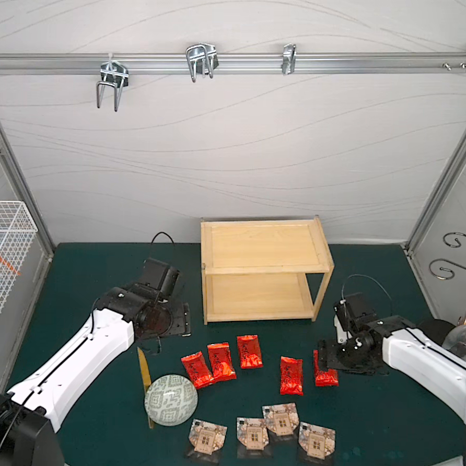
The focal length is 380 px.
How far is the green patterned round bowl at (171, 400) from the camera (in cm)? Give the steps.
Real size ~ 11.8 cm
Edges: (171, 373), (171, 426)
Size in the image = 426 - 373 = 53 px
Depth = focal length * real size / size in the image = 380 * 11.8 / 53 = 84.6 cm
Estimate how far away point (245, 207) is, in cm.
118.6
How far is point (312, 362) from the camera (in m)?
0.964
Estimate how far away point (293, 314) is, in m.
1.045
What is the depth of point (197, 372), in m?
0.929
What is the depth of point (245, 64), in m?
0.814
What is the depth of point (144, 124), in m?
0.947
